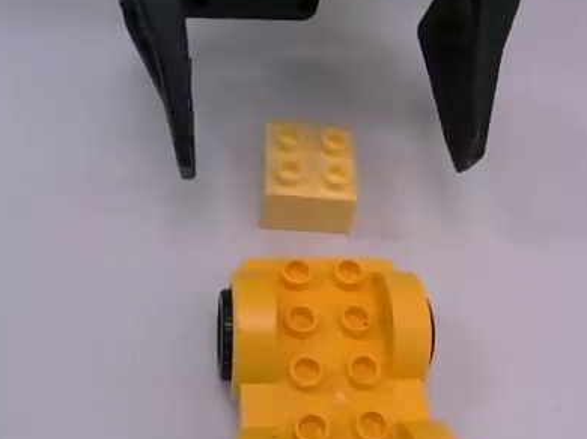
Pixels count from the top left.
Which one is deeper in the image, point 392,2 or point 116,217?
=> point 392,2
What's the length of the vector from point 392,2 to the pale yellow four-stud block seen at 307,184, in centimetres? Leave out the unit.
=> 16.0
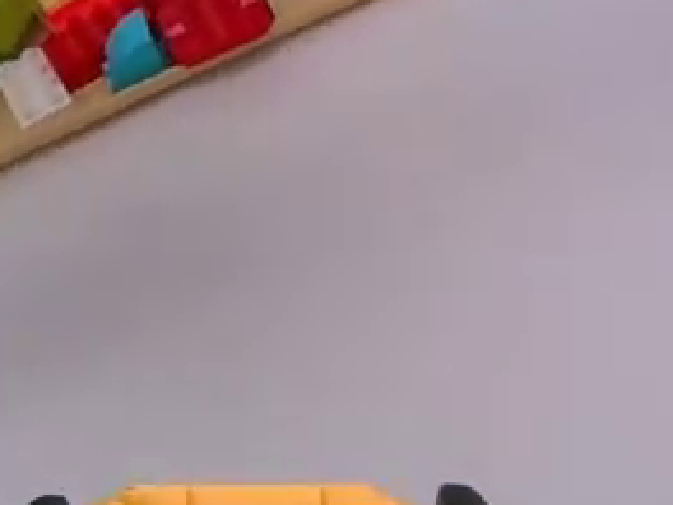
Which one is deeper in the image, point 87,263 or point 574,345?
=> point 87,263
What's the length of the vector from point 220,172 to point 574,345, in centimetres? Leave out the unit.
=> 19.6
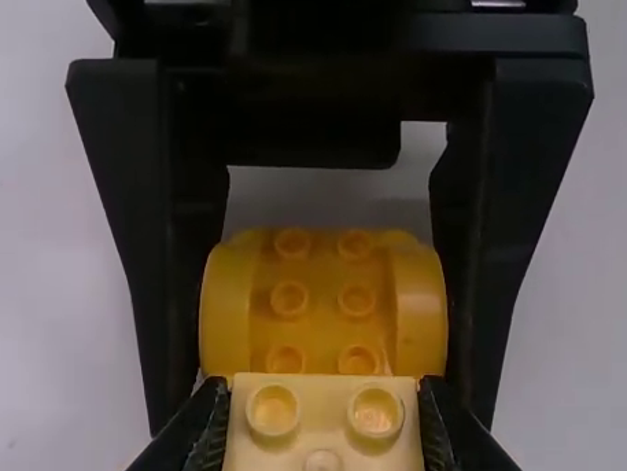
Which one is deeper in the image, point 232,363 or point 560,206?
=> point 560,206
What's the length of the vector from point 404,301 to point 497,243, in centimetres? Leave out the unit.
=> 2.5
